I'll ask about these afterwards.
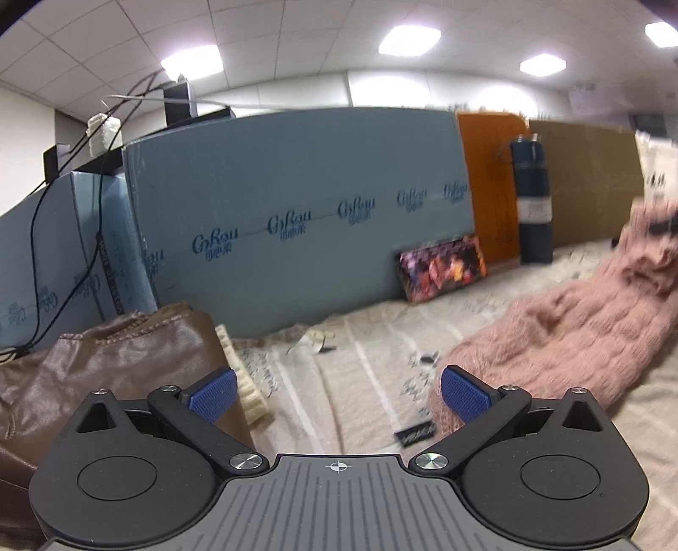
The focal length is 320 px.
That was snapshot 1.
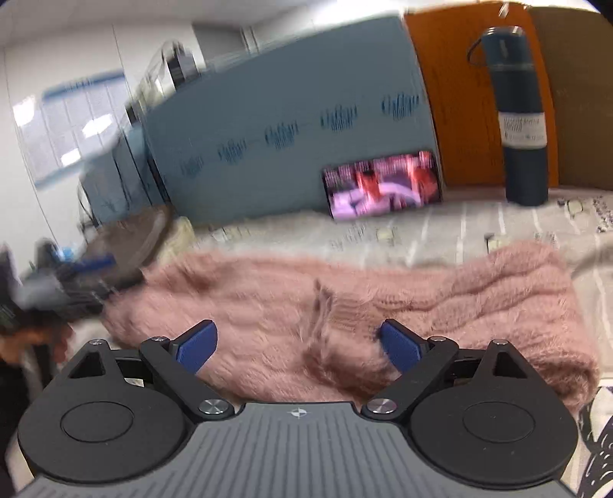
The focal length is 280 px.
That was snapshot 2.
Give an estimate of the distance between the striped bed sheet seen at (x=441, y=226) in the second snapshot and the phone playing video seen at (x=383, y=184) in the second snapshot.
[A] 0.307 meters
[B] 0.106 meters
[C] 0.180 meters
[B] 0.106 meters
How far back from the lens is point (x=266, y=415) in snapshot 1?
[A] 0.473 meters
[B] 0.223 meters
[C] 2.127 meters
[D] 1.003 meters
[B] 0.223 meters
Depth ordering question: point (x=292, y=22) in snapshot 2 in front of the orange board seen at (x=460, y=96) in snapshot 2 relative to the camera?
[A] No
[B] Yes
[A] No
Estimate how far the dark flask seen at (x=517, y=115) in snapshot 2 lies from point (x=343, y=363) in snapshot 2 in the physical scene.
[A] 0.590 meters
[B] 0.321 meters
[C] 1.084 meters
[B] 0.321 meters
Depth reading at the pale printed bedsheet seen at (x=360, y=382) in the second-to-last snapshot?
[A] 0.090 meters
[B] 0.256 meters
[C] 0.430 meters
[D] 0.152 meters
[B] 0.256 meters
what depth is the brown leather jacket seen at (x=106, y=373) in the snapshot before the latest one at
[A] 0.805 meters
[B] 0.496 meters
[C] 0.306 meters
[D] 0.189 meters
[D] 0.189 meters
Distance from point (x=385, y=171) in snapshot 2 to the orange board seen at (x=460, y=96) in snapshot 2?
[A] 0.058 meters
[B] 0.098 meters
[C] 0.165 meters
[C] 0.165 meters
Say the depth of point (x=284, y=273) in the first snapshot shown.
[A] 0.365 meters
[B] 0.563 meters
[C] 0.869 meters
[A] 0.365 meters
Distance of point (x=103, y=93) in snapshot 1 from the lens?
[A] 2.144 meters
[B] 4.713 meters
[A] 2.144 meters
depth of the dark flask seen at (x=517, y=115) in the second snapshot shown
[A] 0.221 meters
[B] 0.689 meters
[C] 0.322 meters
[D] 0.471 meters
[A] 0.221 meters
